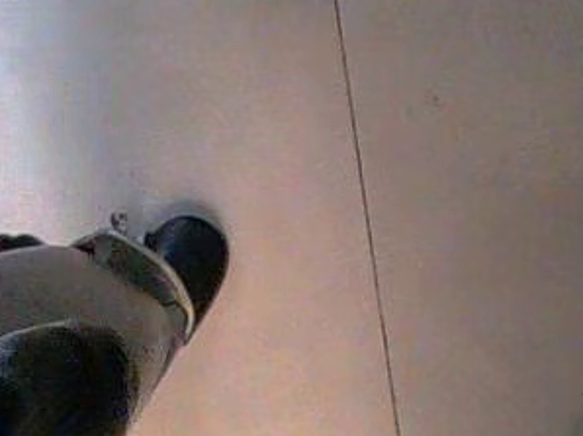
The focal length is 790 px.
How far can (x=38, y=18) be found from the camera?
0.62 metres

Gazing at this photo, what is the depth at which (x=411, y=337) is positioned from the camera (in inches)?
24.67

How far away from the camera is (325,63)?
24.40 inches

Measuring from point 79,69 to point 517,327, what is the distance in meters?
0.40

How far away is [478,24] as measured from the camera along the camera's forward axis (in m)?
0.62

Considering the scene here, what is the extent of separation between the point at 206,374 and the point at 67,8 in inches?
12.05

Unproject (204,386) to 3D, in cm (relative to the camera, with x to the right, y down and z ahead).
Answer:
(-7.1, 13.7, 62.9)

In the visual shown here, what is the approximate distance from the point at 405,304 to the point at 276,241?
115 mm

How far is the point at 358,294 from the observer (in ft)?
2.06

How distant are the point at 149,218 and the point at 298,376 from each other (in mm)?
174

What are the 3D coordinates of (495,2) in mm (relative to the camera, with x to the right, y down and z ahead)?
(160, -168, 623)

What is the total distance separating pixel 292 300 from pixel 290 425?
0.10 m

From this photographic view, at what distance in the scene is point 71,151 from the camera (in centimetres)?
61.8

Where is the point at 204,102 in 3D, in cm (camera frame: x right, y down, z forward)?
(-6.8, -8.9, 62.0)

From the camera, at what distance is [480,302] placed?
0.62 metres

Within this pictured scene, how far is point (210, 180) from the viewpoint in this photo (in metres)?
0.62

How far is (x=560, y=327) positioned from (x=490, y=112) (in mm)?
179

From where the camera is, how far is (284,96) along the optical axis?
2.035ft
